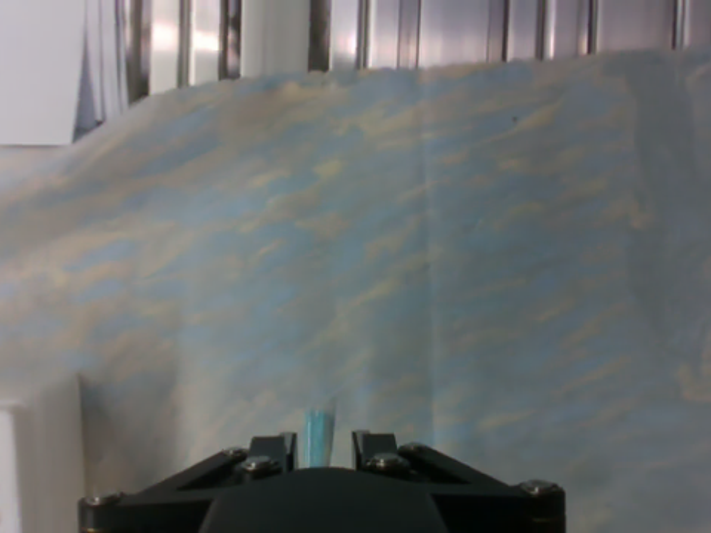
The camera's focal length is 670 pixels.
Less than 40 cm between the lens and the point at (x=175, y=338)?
yes
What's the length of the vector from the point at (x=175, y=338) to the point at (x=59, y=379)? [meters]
0.052
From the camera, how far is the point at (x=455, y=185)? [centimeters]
30.3
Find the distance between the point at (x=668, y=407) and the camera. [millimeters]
312
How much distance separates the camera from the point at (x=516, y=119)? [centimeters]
30.4
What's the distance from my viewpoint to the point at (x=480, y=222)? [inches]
12.0
